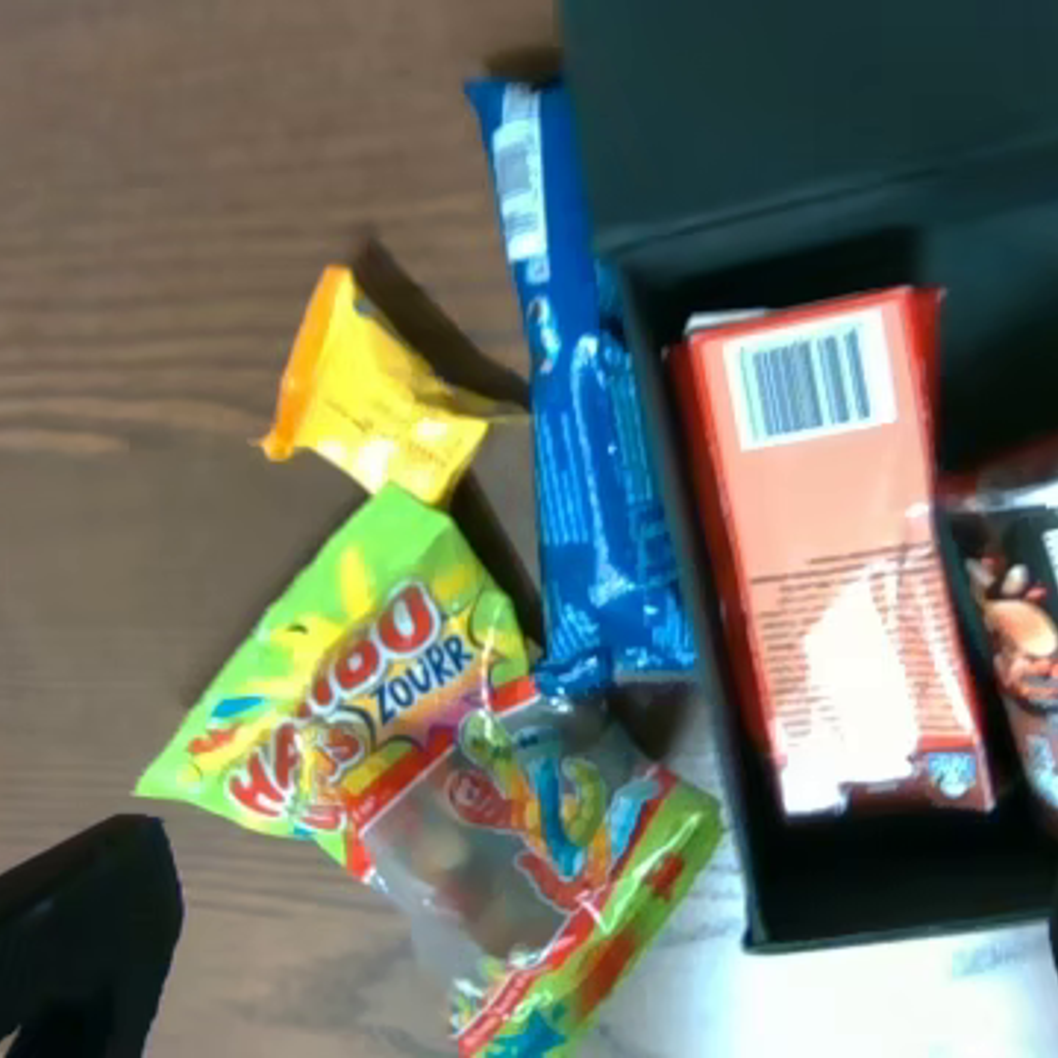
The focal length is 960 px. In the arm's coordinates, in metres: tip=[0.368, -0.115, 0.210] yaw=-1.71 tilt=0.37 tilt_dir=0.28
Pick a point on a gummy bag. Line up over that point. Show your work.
Gummy bag: at (386, 645)
Where the gripper would land: (692, 600)
Offset right in the picture ~ -0.099 m
Offset up in the picture ~ -0.028 m
Picture right, in the arm's axes = (cos(yaw), sin(yaw)) = (cos(-1.71), sin(-1.71)) = (-0.139, -0.990)
Picture up, in the arm's axes = (-sin(yaw), cos(yaw)) = (0.990, -0.139)
Move = offset right * picture right + offset up * picture up = -0.099 * (-0.139, -0.990) + (-0.028) * (0.990, -0.139) = (-0.014, 0.102) m
New position = tip + move = (0.368, -0.115) + (-0.014, 0.102) = (0.354, -0.013) m
Distance to move = sqrt((-0.014)**2 + 0.102**2) = 0.103 m
Already lined up (within 0.02 m)? 0.103 >= 0.02, so no
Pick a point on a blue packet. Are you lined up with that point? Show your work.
Blue packet: at (609, 562)
Where the gripper would land: (692, 600)
Offset right in the picture ~ -0.027 m
Offset up in the picture ~ 0.002 m
Picture right, in the arm's axes = (cos(yaw), sin(yaw)) = (cos(-1.71), sin(-1.71)) = (-0.139, -0.990)
Picture up, in the arm's axes = (-sin(yaw), cos(yaw)) = (0.990, -0.139)
Move = offset right * picture right + offset up * picture up = -0.027 * (-0.139, -0.990) + 0.002 * (0.990, -0.139) = (0.006, 0.026) m
New position = tip + move = (0.368, -0.115) + (0.006, 0.026) = (0.374, -0.089) m
Distance to move = sqrt(0.006**2 + 0.026**2) = 0.027 m
Lined up (within 0.02 m)? 0.027 >= 0.02, so no
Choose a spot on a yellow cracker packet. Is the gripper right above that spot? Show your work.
Yellow cracker packet: at (374, 412)
Where the gripper would land: (692, 600)
Offset right in the picture ~ -0.098 m
Offset up in the picture ~ 0.045 m
Picture right, in the arm's axes = (cos(yaw), sin(yaw)) = (cos(-1.71), sin(-1.71)) = (-0.139, -0.990)
Picture up, in the arm's axes = (-sin(yaw), cos(yaw)) = (0.990, -0.139)
Move = offset right * picture right + offset up * picture up = -0.098 * (-0.139, -0.990) + 0.045 * (0.990, -0.139) = (0.058, 0.091) m
New position = tip + move = (0.368, -0.115) + (0.058, 0.091) = (0.426, -0.024) m
Distance to move = sqrt(0.058**2 + 0.091**2) = 0.108 m
Lined up (within 0.02 m)? 0.108 >= 0.02, so no
